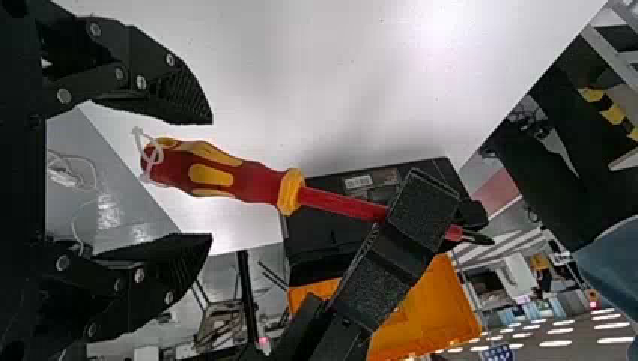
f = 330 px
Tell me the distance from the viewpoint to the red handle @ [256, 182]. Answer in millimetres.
Estimated at 169 millimetres.
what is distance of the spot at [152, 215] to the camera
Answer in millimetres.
It's roughly 2044 millimetres from the lens.
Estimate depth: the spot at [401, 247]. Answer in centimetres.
About 15.6 centimetres from the camera.
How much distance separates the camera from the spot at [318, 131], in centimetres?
Estimated at 46.3 centimetres.
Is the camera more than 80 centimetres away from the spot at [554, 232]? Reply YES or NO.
YES
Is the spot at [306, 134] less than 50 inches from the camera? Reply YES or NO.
YES
